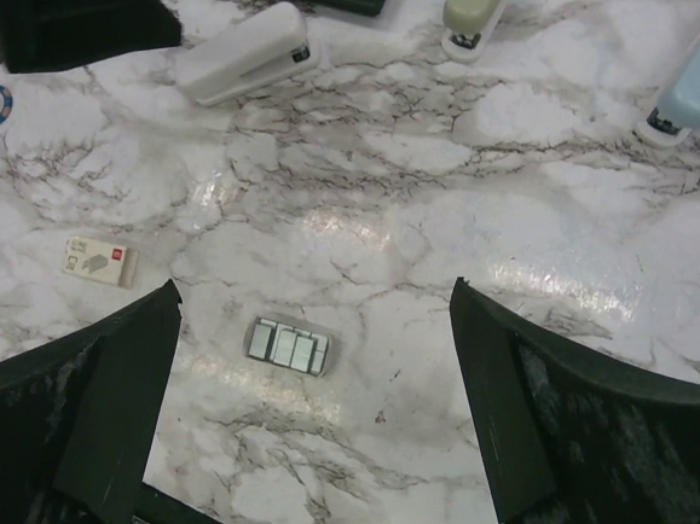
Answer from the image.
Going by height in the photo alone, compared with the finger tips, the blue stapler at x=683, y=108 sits higher.
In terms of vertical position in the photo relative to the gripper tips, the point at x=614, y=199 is further up.
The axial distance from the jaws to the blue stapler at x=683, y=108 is 5.4 in.
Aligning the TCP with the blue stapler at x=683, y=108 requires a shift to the right.
